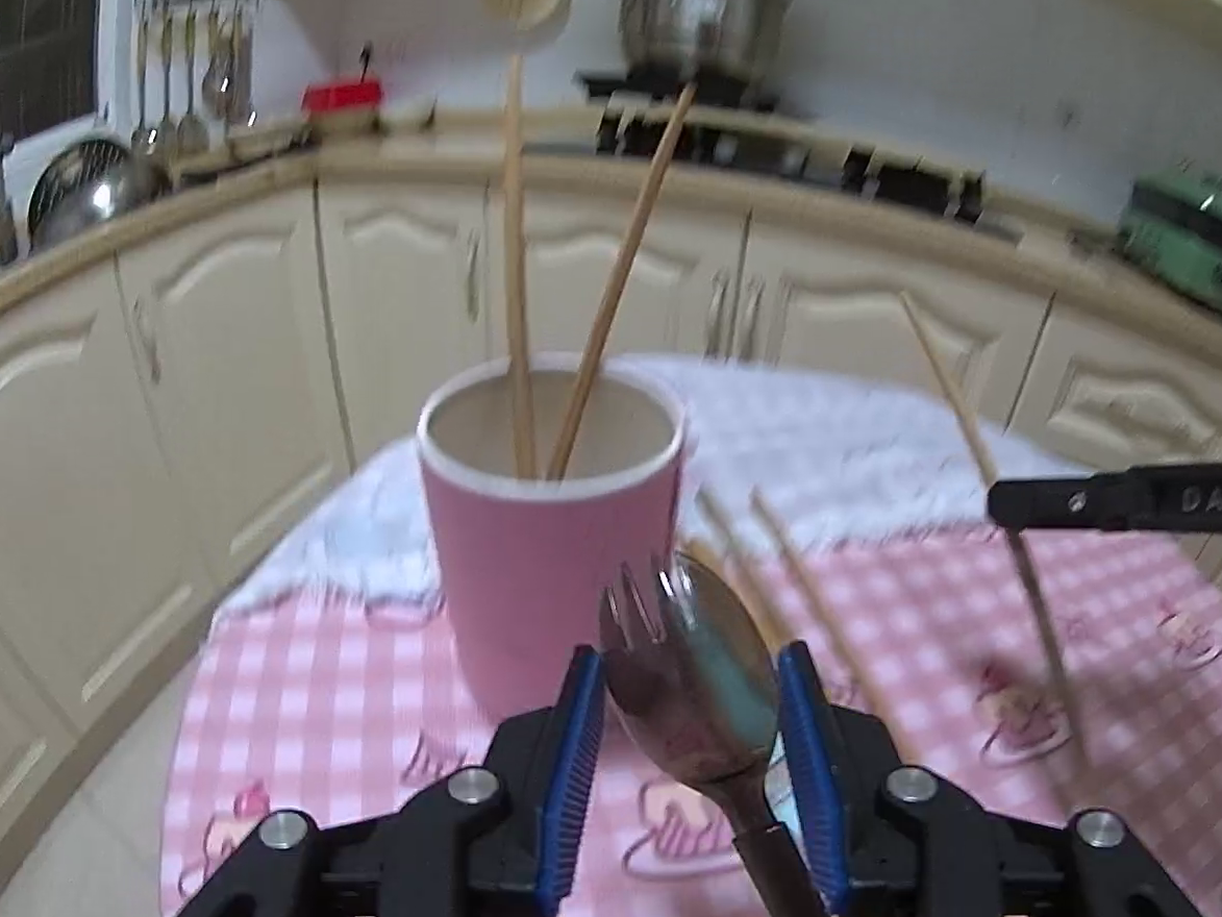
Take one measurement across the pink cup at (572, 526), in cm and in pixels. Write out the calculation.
Real size ≈ 7.4 cm
Endpoints: (434, 551), (678, 508)
Size in pixels = √((678 − 434)² + (551 − 508)²) = 248 px
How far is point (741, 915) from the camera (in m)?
0.170
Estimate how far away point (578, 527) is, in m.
0.163
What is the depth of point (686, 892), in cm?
17.5
